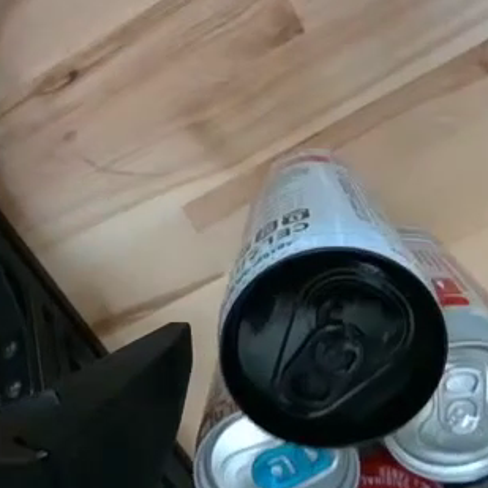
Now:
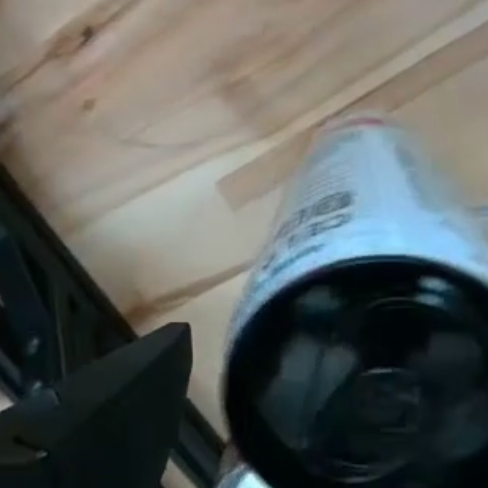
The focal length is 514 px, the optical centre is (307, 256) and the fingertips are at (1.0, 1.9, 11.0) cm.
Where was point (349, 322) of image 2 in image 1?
[310, 294]
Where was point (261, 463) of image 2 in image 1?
[244, 402]
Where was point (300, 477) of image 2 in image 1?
[273, 413]
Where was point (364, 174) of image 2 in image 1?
[317, 196]
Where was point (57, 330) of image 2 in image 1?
[34, 336]
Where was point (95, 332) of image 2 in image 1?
[67, 340]
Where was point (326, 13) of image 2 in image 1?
[281, 69]
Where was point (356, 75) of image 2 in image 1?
[304, 119]
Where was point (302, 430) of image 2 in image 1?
[276, 380]
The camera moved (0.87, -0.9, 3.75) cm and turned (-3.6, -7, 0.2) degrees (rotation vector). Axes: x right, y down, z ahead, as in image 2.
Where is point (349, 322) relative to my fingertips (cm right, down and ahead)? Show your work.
Match in image 1: (310, 294)
Lens distortion: small
Corrected for the turn = (310, 294) rotated by (3.6, 7, -0.2) degrees = (373, 262)
Parallax in y = 262 - 322 = -60 px
Pixels from centre = 262 - 256 = 6 px
Depth = (focal length · move down - pixels from centre · move ahead) / parallax = (514 · (-0.9) - 6 · 3.75) / (-60) = (-462.6 - 22.5) / (-60) = -485.1 / (-60) = 8.1 cm
Right of the camera = (x - centre x) · depth / focal length = (349 - 307) · 8.1 / 514 = 0.7 cm
Down from the camera = (y - centre y) · depth / focal length = (322 - 256) · 8.1 / 514 = 1.0 cm
From the fingertips = (right, down, depth) - fingertips = (0.7, 1.0, 8.1) - (1.0, 1.9, 11.0) = (-0.3, -0.9, -2.9) cm
Between the fingers? maybe
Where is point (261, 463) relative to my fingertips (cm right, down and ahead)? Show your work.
Match in image 1: (244, 402)
Lens distortion: small
Corrected for the turn = (244, 402) rotated by (3.6, 7, -0.2) degrees = (308, 367)
Parallax in y = 367 - 463 = -96 px
Pixels from centre = 367 - 256 = 111 px
Depth = (focal length · move down - pixels from centre · move ahead) / parallax = (514 · (-0.9) - 111 · 3.75) / (-96) = (-462.6 - 416.25) / (-96) = -878.85 / (-96) = 9.2 cm
Right of the camera = (x - centre x) · depth / focal length = (261 - 307) · 9.2 / 514 = -0.8 cm
Down from the camera = (y - centre y) · depth / focal length = (463 - 256) · 9.2 / 514 = 3.7 cm
From the fingertips = (right, down, depth) - fingertips = (-0.8, 3.7, 9.2) - (1.0, 1.9, 11.0) = (-1.8, 1.8, -1.8) cm
Between the fingers? maybe
